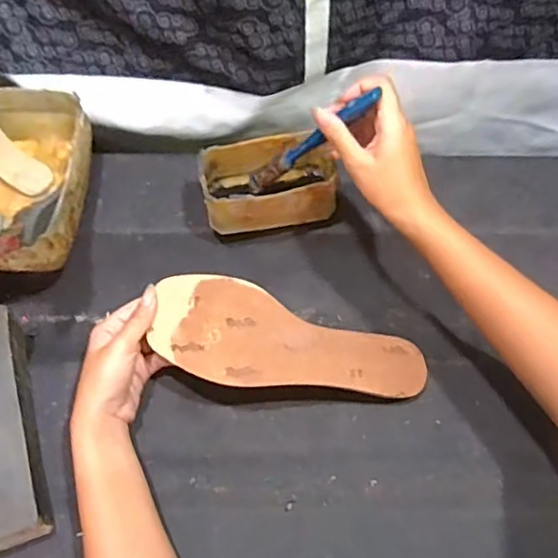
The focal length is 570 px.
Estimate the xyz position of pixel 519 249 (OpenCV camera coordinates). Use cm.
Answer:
(24.7, -3.1, 57.7)

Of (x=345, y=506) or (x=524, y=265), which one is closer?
(x=345, y=506)

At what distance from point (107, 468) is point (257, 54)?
487 mm

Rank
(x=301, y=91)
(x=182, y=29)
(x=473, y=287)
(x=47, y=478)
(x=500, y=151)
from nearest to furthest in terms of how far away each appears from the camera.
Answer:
(x=473, y=287) → (x=47, y=478) → (x=182, y=29) → (x=301, y=91) → (x=500, y=151)

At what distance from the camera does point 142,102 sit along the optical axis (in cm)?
76.1

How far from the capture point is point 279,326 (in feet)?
1.524

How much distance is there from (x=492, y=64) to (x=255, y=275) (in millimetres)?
449

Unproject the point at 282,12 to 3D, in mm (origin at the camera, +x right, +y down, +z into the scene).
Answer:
(4, -291, 635)

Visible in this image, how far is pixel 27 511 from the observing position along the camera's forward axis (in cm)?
42.4

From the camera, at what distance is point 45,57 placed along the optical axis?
72.3 cm

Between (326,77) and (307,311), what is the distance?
0.348 meters

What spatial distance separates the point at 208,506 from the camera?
17.82 inches

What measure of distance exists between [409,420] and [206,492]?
180 millimetres

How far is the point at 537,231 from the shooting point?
573 mm

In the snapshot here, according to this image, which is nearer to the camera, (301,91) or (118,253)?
(118,253)

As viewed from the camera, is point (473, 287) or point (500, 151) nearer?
point (473, 287)

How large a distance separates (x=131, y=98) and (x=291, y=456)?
0.521m

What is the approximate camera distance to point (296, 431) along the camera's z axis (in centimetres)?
47.7

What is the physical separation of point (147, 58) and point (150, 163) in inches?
7.63

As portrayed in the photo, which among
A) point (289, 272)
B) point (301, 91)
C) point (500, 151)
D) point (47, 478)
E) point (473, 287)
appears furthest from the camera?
point (500, 151)

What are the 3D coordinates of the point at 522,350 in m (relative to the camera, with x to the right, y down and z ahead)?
(0.173, 0.051, 0.396)

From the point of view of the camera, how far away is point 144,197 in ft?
1.945

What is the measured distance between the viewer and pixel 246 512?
0.449m
